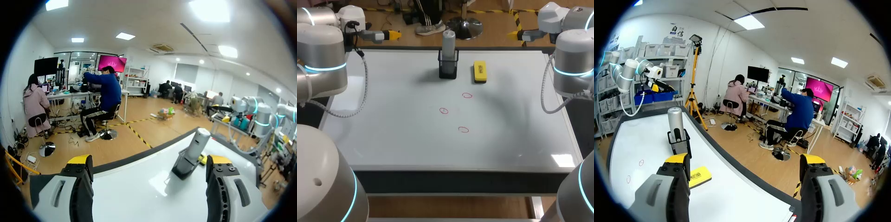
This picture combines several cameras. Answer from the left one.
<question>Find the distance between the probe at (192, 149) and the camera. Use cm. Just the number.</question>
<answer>26.9</answer>
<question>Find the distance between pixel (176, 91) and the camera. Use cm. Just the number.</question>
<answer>510.9</answer>
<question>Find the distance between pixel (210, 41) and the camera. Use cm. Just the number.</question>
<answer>181.5</answer>
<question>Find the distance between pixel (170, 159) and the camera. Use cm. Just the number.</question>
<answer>39.6</answer>
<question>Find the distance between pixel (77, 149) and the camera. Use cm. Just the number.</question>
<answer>113.3</answer>
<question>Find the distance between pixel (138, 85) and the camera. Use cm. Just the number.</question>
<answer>477.8</answer>
